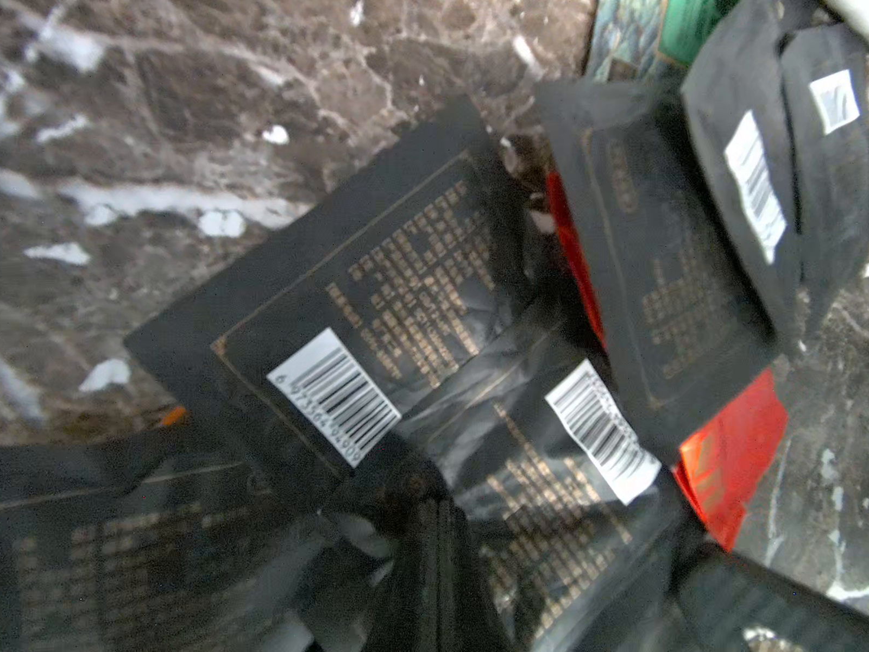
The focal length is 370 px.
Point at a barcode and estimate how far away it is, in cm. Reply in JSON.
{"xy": [321, 378], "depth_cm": 7.8}
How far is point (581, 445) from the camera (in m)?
0.09
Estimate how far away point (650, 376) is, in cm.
8.3
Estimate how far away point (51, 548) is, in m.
0.07
